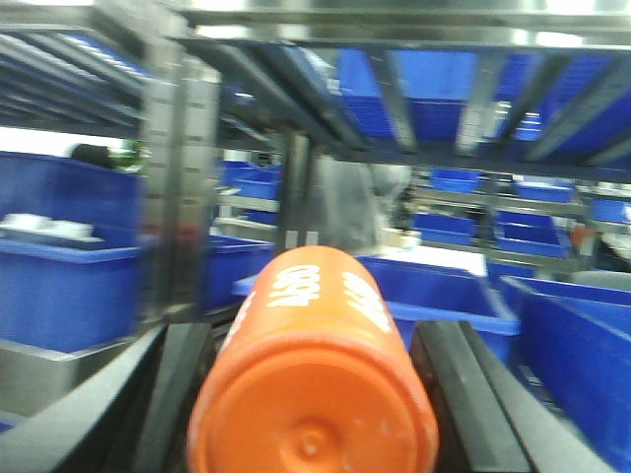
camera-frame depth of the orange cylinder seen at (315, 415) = 8.4 cm
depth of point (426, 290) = 111.7 cm
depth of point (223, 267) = 112.2 cm
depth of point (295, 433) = 8.4 cm
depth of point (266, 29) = 65.1 cm
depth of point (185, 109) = 76.1 cm
